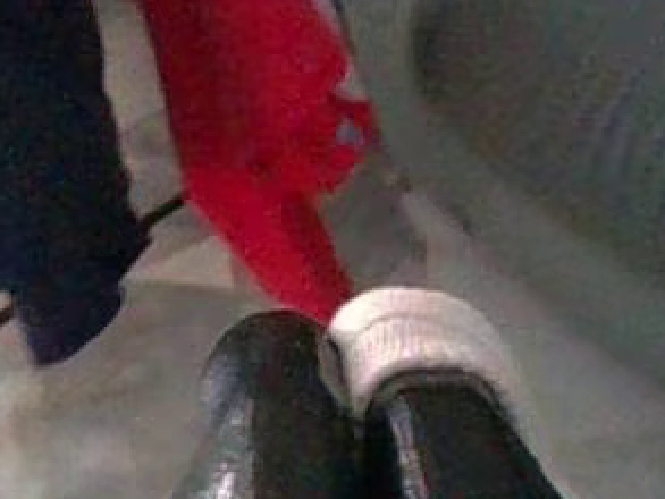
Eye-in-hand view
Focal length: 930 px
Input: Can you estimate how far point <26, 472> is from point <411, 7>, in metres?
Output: approx. 0.587 metres
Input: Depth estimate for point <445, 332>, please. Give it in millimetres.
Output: approx. 85 millimetres
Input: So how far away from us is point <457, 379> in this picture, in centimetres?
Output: approx. 7.8 centimetres
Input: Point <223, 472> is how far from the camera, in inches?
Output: approx. 2.6 inches
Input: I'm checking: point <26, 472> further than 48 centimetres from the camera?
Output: yes
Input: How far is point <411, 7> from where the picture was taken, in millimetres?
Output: approx. 678 millimetres
